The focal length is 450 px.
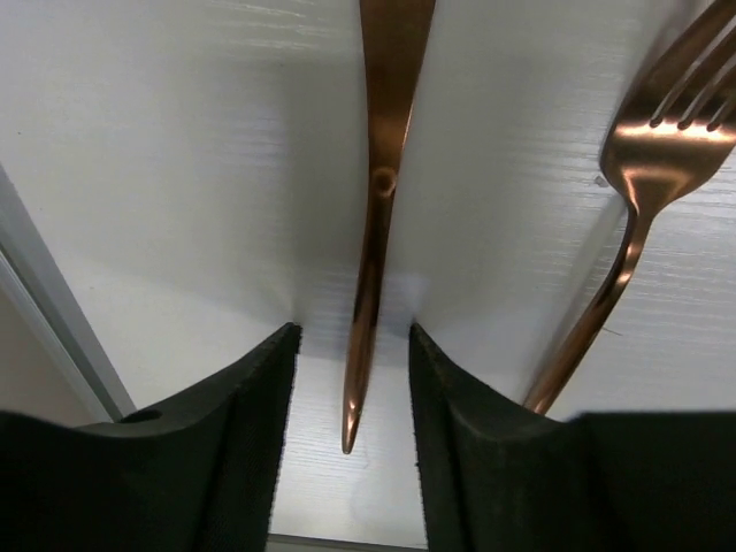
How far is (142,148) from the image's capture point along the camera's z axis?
0.360 feet

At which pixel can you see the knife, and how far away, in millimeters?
[375, 207], 113 millimeters

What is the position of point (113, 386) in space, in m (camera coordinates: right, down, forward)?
(-0.113, 0.047, 0.199)

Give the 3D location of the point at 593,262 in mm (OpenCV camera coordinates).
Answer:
(62, -5, 123)

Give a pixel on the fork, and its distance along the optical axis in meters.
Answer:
[644, 160], 0.098 meters

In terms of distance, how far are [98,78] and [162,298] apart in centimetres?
7.1

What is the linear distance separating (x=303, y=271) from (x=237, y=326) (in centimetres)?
3.7

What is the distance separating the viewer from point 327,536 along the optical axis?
0.31 metres

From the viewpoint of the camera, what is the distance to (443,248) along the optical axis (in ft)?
0.41

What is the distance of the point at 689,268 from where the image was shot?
122 mm

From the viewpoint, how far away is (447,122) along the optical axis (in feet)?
0.33

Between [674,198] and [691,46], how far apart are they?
0.04 m

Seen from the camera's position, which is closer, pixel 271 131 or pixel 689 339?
pixel 271 131

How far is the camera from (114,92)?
0.329 feet

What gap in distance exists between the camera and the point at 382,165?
0.10m

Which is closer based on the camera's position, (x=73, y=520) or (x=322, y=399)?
(x=73, y=520)

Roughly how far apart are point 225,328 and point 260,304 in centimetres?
2.0

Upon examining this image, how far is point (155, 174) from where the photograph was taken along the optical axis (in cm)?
11.4

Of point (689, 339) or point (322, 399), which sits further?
point (322, 399)
